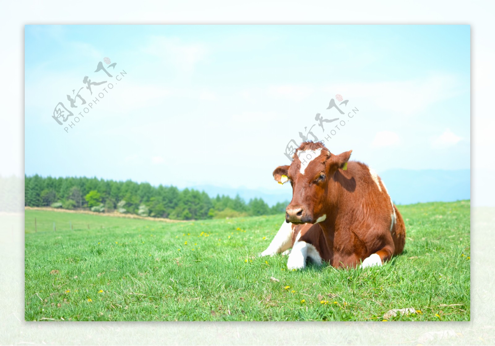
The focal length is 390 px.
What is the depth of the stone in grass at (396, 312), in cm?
409.8
